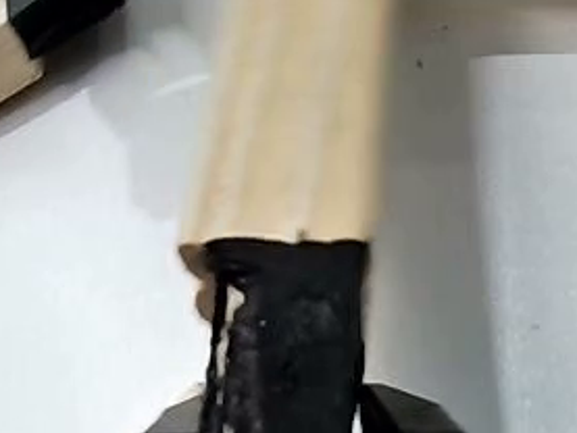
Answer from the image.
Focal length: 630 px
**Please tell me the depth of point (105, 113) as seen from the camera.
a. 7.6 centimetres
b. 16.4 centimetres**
b.

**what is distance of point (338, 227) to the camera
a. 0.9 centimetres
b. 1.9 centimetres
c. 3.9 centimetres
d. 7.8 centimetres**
d.

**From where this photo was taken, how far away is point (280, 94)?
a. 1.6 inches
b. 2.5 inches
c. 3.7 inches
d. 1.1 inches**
c.

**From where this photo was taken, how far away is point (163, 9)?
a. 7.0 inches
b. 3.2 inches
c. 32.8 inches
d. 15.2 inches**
a.

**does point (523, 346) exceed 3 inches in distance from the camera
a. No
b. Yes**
b.

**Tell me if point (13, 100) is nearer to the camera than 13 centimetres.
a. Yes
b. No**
b.

